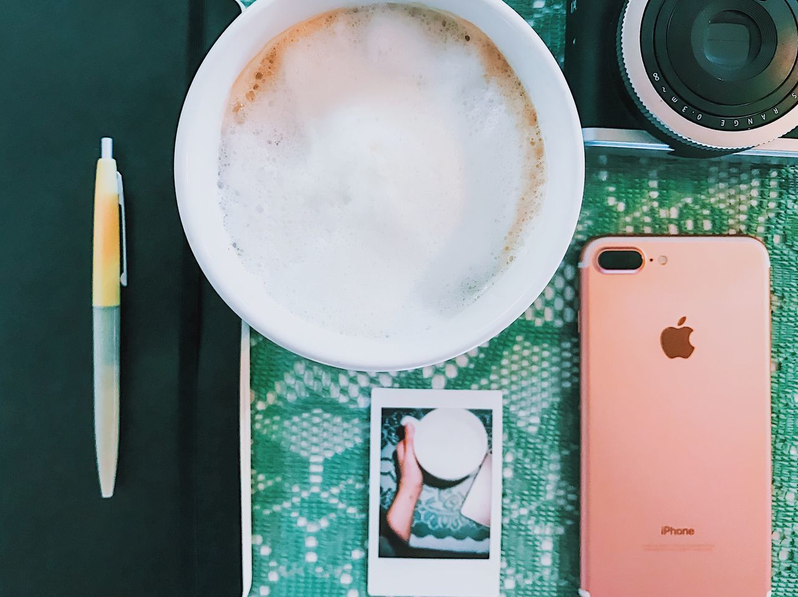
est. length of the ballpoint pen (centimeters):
13.8
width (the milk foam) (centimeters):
11.0
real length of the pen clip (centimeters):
4.4
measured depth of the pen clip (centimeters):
37.1
